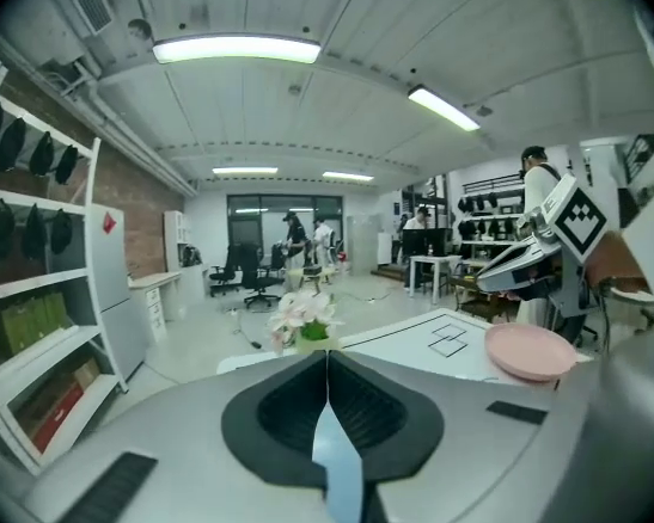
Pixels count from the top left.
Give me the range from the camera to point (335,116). Around 2247 mm
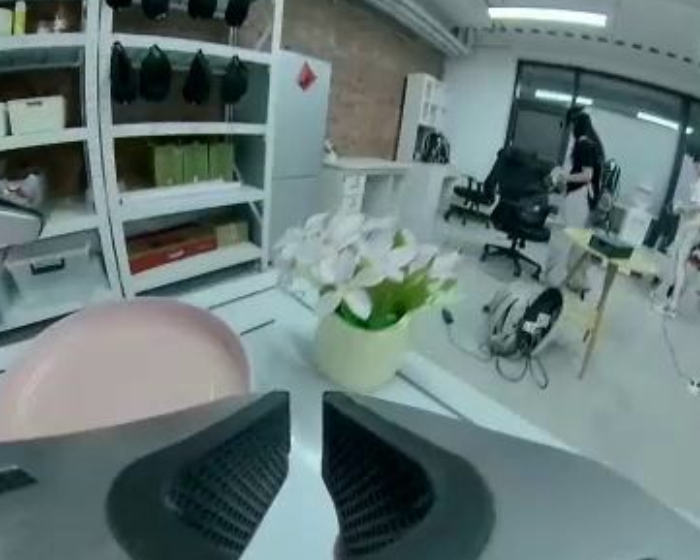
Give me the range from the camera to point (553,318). Around 1614 mm
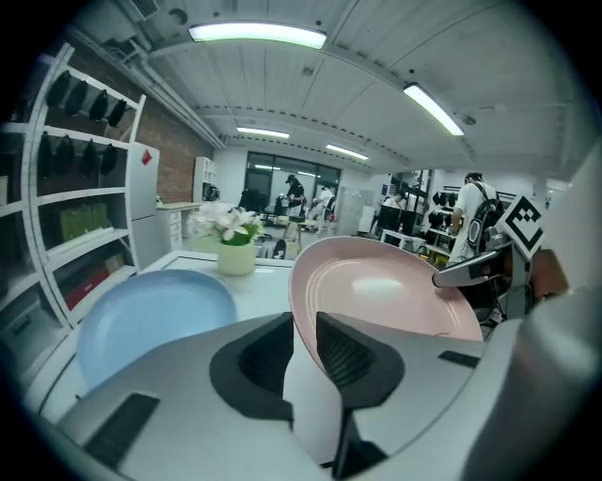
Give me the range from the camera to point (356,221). Around 5311 mm
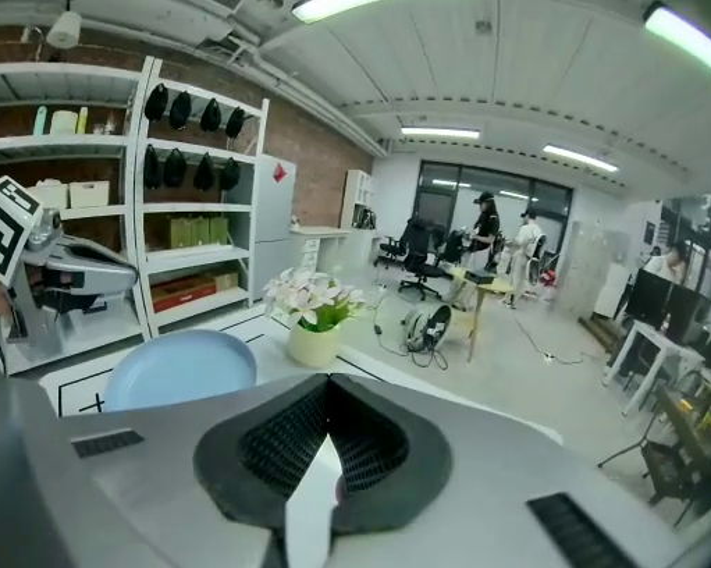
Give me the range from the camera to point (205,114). Around 1005 mm
